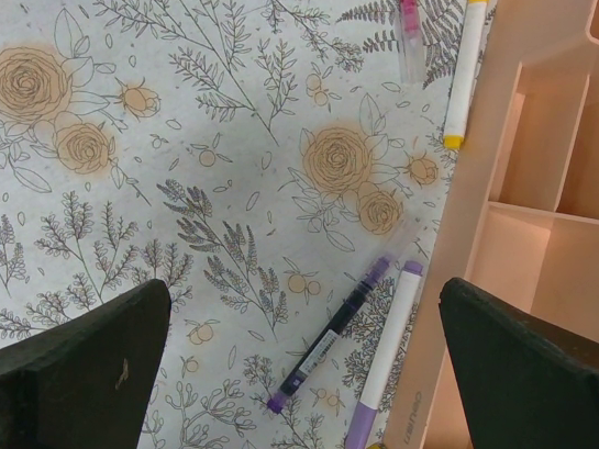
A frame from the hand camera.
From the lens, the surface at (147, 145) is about 0.262 metres away.
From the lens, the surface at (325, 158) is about 0.285 metres away.
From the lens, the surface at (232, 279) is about 0.275 metres away.
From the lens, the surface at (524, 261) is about 0.289 metres away.
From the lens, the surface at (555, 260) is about 0.281 metres away.
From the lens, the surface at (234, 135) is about 0.272 metres away.
